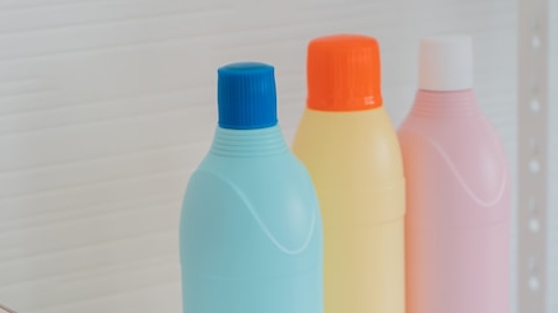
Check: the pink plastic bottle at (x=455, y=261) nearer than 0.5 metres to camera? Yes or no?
No
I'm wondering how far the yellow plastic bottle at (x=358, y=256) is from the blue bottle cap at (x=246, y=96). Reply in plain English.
Best guess: 0.14 metres.
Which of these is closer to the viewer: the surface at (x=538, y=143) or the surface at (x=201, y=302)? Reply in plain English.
It's the surface at (x=201, y=302).
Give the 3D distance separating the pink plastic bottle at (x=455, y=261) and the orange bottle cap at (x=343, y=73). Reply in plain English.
The distance is about 0.15 metres.
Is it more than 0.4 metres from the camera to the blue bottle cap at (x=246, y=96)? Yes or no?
Yes
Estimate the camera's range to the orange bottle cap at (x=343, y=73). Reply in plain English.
1.17 metres from the camera.
